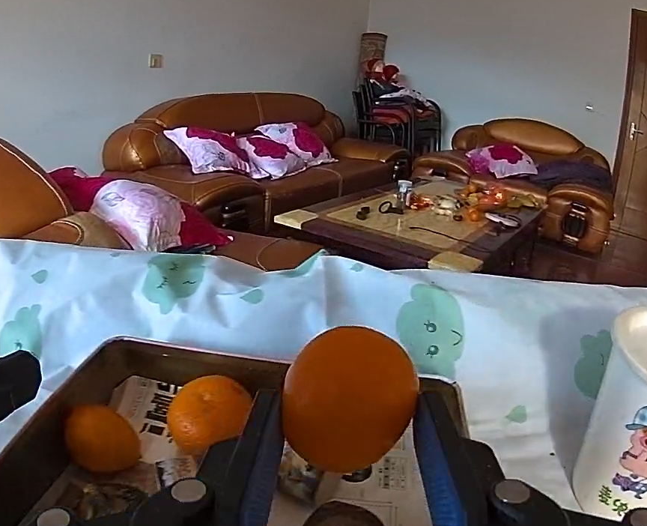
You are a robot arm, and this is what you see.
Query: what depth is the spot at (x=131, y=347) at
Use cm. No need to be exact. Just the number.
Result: 25
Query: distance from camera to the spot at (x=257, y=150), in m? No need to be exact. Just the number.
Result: 2.67
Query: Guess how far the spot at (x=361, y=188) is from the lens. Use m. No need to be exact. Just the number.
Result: 3.14
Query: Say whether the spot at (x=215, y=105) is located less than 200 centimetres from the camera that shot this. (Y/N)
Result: N
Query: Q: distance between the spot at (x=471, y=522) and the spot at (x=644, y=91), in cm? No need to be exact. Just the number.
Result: 450
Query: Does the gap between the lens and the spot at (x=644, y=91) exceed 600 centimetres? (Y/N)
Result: N
